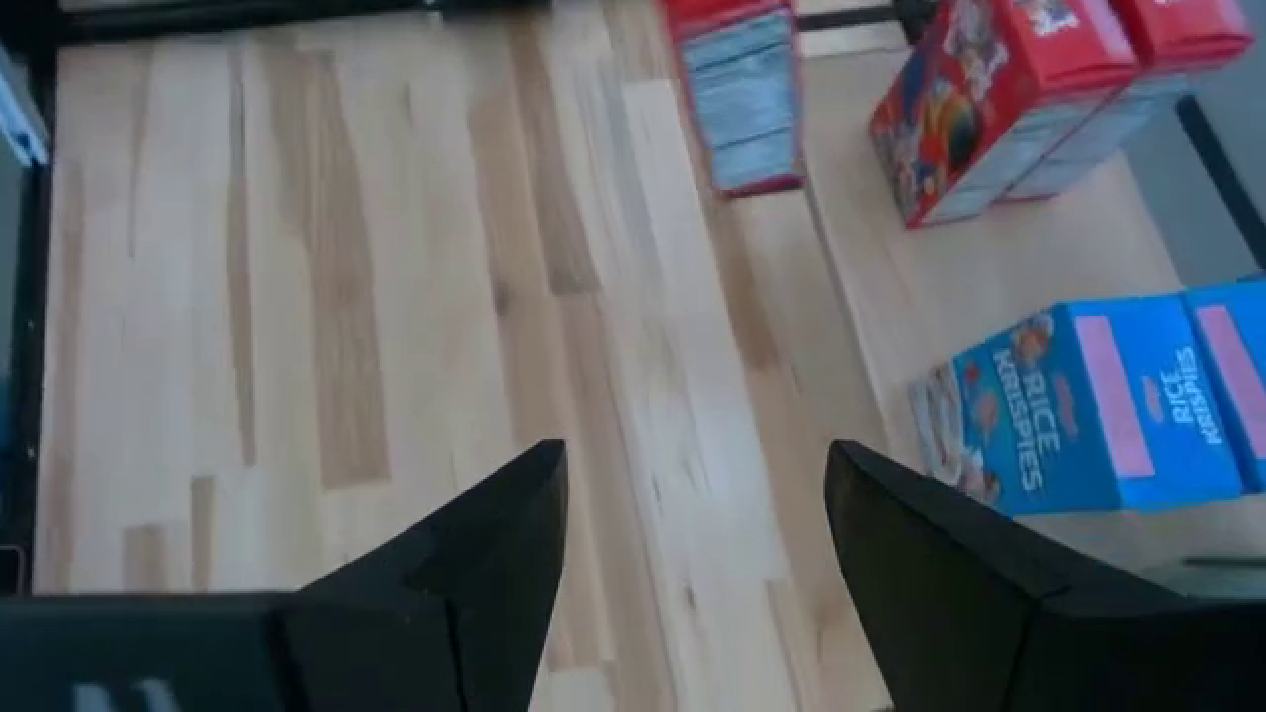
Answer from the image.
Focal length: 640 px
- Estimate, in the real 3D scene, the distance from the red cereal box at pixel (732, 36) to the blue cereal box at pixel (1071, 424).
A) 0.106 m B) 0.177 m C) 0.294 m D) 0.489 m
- B
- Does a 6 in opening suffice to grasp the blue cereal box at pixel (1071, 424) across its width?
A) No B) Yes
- B
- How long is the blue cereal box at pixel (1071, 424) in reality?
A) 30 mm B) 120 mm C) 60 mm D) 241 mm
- B
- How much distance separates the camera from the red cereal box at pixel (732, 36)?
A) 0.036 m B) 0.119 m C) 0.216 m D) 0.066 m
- C
